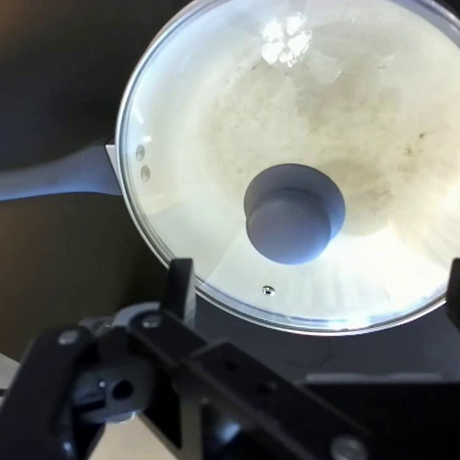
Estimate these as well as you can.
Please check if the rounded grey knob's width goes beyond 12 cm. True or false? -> false
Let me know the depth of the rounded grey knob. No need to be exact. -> 28 cm
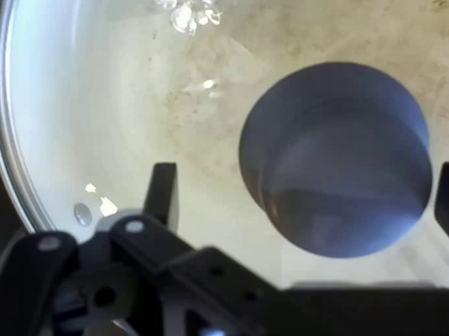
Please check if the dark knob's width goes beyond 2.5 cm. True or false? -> true
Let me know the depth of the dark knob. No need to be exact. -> 14 cm
